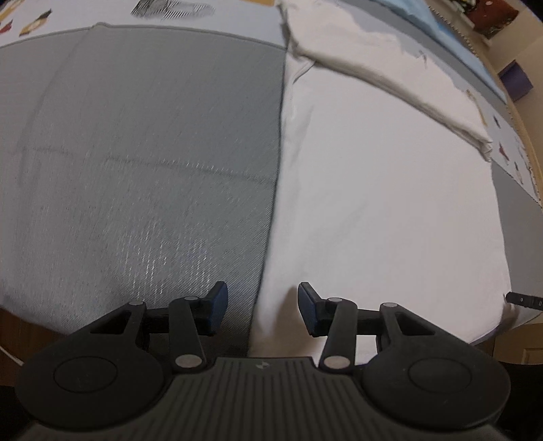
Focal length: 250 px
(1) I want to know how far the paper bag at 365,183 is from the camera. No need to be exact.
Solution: not in frame
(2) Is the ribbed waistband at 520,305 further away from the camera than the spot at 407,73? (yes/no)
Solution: not in view
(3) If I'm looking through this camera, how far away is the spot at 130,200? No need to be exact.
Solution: around 16 centimeters
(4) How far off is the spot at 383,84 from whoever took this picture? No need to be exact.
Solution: around 28 centimeters
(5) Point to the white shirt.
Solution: 391,203
